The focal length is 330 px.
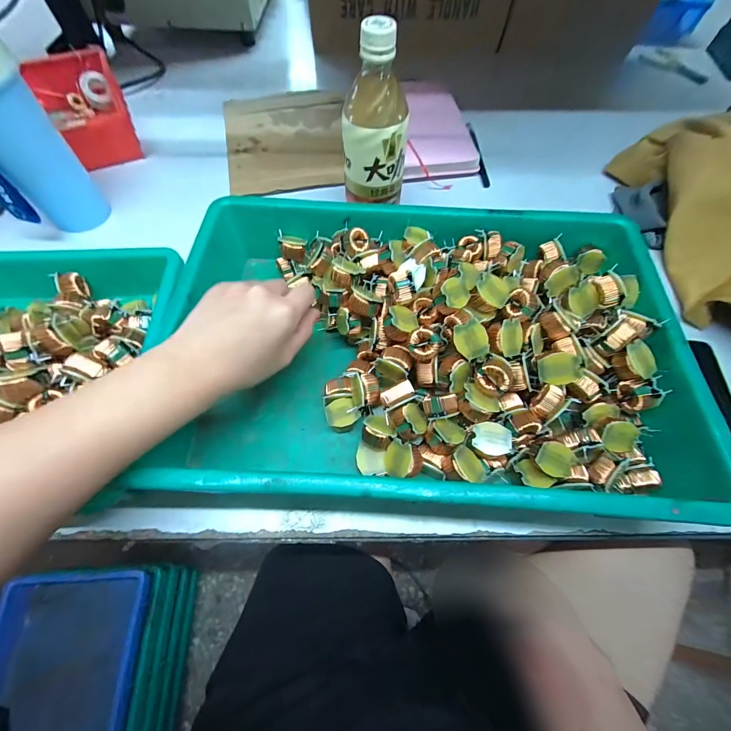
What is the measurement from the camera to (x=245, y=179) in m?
0.474

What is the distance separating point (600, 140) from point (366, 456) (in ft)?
2.014

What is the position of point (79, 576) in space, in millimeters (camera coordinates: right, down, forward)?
(-581, 429, 677)

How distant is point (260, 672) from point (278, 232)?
470 millimetres

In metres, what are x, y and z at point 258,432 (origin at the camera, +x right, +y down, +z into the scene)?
(-0.099, 0.062, 0.309)

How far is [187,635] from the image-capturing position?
797 mm

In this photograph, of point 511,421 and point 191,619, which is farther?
point 191,619

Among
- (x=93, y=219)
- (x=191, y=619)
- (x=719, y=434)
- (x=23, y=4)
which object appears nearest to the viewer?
(x=719, y=434)

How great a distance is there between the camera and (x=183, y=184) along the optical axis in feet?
1.654

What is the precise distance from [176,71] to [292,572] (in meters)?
0.860

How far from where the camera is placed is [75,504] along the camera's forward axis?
18.6cm

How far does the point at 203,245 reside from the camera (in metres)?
0.324

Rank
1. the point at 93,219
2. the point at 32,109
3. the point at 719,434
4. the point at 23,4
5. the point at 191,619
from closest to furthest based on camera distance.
the point at 719,434
the point at 32,109
the point at 93,219
the point at 23,4
the point at 191,619

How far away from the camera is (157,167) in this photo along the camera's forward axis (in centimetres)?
50.4

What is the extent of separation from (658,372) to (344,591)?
0.389 metres

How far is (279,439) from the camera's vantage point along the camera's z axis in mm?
307

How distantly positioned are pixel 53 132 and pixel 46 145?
0.016m

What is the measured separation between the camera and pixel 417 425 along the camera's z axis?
0.876 ft

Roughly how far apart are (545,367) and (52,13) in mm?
980

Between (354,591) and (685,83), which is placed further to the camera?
(685,83)

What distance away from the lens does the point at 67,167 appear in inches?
15.54

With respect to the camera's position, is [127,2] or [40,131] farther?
[127,2]

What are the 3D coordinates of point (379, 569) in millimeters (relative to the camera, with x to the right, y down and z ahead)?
(18, 255, 417)
